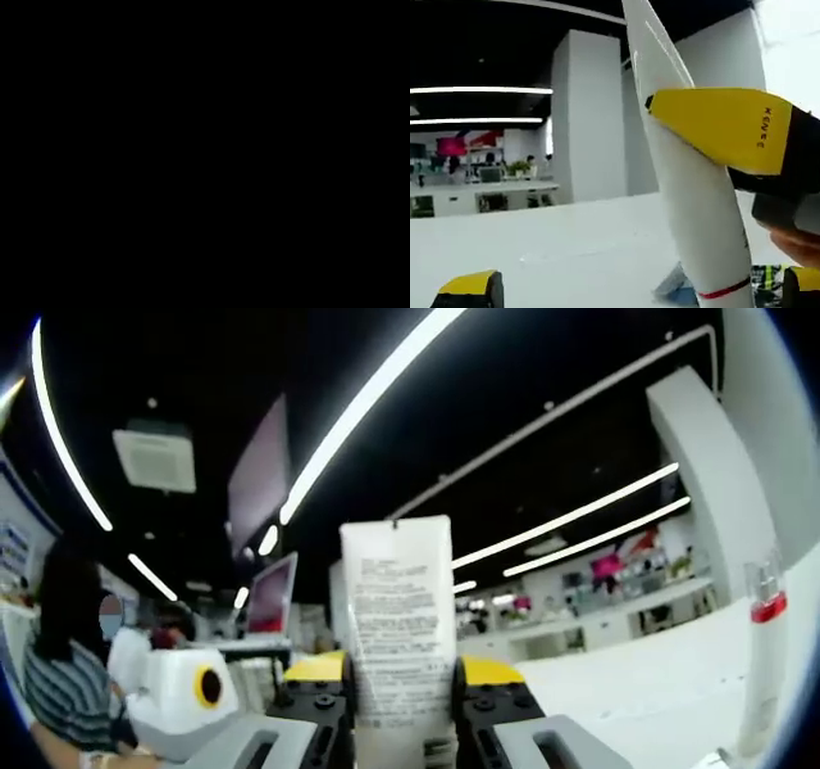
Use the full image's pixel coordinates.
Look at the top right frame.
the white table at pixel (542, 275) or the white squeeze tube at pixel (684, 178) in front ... The white squeeze tube.
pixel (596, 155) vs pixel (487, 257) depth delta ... 248.3 centimetres.
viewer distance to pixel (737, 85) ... 242.1 centimetres.
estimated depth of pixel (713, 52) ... 268.4 centimetres.
